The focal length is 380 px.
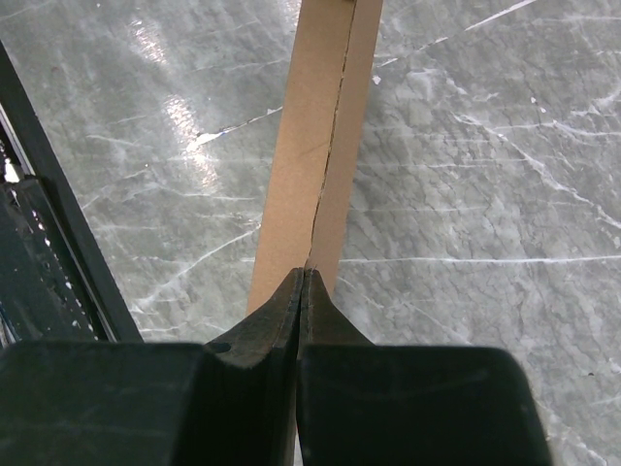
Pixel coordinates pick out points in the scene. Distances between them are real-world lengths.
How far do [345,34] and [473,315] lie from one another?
0.803 feet

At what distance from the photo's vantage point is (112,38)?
0.948 ft

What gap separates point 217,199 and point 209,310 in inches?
3.56

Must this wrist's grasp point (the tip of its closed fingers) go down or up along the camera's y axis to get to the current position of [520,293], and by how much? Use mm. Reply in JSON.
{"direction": "down", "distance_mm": 33}

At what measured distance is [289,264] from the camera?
0.159 meters

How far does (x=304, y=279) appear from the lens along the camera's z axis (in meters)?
0.130

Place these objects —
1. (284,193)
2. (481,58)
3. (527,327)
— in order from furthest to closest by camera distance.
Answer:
(527,327)
(481,58)
(284,193)

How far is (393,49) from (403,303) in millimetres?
198

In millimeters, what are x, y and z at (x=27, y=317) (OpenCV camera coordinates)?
(-239, 72, 311)

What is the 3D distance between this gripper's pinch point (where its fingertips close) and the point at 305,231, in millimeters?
20

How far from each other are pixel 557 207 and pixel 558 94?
0.087m

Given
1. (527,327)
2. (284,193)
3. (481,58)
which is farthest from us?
(527,327)

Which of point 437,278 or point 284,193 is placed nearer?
point 284,193

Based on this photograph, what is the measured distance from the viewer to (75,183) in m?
0.301

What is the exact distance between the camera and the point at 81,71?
0.292 meters

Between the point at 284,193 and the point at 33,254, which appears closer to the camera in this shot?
the point at 284,193

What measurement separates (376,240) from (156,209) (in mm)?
177

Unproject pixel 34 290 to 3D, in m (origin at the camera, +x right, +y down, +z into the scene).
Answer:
(-0.232, 0.049, 0.309)

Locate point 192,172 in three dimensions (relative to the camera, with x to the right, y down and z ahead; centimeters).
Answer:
(-9.8, -4.6, 29.9)

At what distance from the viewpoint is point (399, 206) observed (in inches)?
11.83

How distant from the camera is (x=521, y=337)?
12.25 inches

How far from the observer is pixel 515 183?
0.976 feet

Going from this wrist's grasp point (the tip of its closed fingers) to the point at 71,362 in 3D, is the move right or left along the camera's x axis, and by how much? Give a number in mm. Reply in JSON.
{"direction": "left", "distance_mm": 16}

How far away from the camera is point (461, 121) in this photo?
0.293 metres

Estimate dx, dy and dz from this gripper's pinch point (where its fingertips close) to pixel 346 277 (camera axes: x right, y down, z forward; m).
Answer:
(0.029, 0.019, 0.158)

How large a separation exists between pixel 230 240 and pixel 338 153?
0.170 meters
